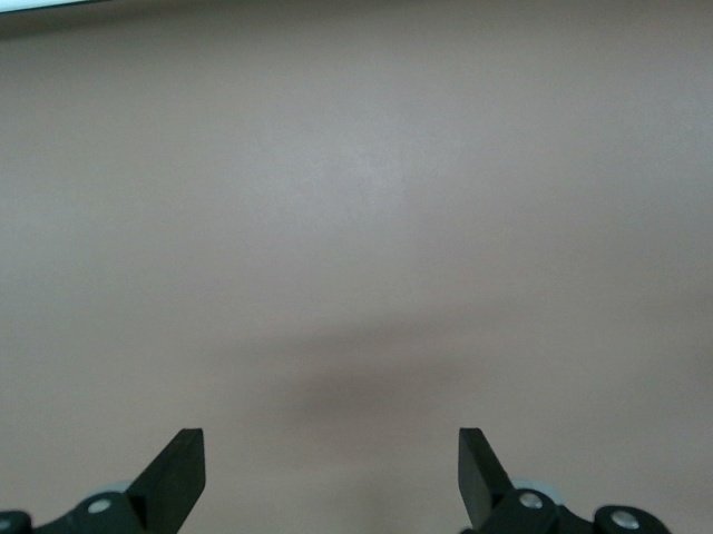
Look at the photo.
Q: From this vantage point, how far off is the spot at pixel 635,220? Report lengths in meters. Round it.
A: Roughly 0.61m.
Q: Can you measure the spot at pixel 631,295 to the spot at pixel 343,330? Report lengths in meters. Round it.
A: Roughly 0.42m.
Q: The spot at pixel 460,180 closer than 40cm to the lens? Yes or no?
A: No.
